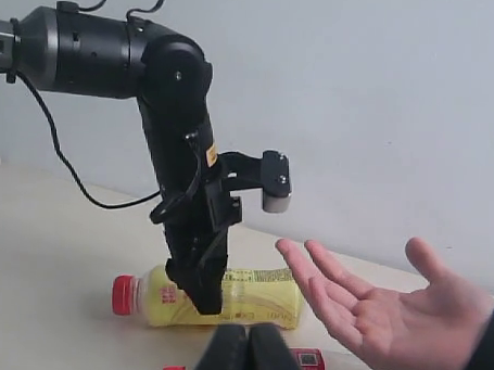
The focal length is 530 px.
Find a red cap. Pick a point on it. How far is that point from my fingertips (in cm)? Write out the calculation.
Where the fingertips would meet: at (250, 364), depth ≈ 12.0 cm
Red cap: at (123, 284), depth ≈ 54.2 cm
Ahead = object depth − fingertip depth = 54.2 − 12.0 = 42.2 cm
Right of the fingertips ≈ -12.3 cm
Down from the fingertips ≈ 3.7 cm
Straight-line distance = √(ahead² + right² + down²) = √(42.2² + (-12.3)² + 3.7²) = 44.1 cm
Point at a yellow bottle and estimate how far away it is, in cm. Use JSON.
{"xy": [258, 295], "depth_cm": 53.1}
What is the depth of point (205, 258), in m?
0.446
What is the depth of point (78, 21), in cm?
37.8
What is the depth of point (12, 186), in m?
0.911
